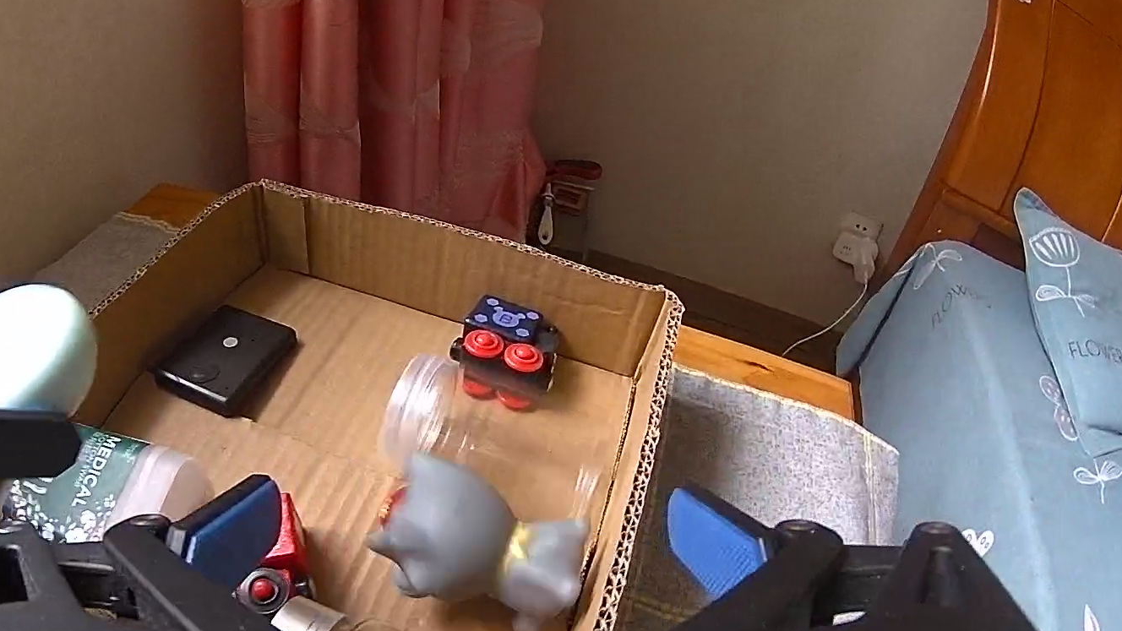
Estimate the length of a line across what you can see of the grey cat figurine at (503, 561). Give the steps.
Real size ≈ 7.8 cm
Edges: (384, 507), (578, 595)
Size in the image = √((578 − 384)² + (595 − 507)²) = 213 px
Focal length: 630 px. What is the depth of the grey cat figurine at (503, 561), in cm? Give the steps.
Distance = focal length × real size / size in the image = 630 × 7.8 / 213 = 23.1 cm
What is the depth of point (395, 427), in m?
0.26
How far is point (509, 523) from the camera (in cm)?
22.9
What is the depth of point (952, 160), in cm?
76.5
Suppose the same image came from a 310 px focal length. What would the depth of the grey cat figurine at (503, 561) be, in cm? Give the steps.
Distance = focal length × real size / size in the image = 310 × 7.8 / 213 = 11.4 cm
